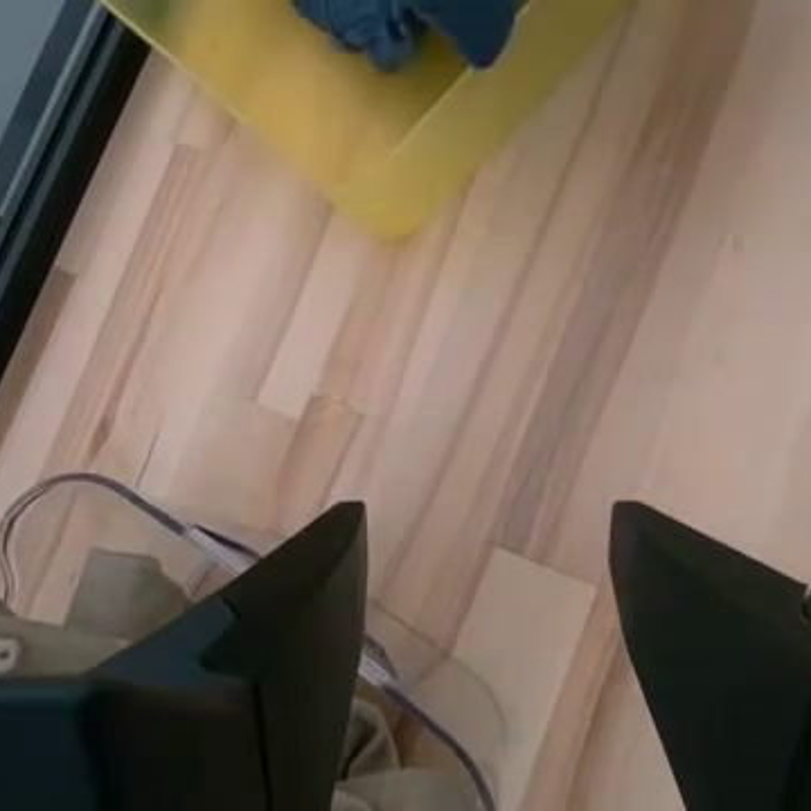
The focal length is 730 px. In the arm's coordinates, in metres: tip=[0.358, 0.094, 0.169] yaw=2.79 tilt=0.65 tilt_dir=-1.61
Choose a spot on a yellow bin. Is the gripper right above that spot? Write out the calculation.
Yellow bin: pixel (309, 109)
Going straight down, the gripper lands at: (564, 582)
Gap right in the picture: about -0.104 m
Gap up in the picture: about 0.213 m
Picture right, in the arm's axes = (cos(yaw), sin(yaw)) = (cos(2.79), sin(2.79)) = (-0.939, 0.344)
Picture up, in the arm's axes = (-sin(yaw), cos(yaw)) = (-0.344, -0.939)
Move = gap right * picture right + gap up * picture up = -0.104 * (-0.939, 0.344) + 0.213 * (-0.344, -0.939) = (0.024, -0.236) m
New position = tip + move = (0.358, 0.094) + (0.024, -0.236) = (0.382, -0.142) m
Length of the move = sqrt(0.024^2 + (-0.236)^2) = 0.237 m
Lined up (within 0.02 m)? 0.237 >= 0.02, so no
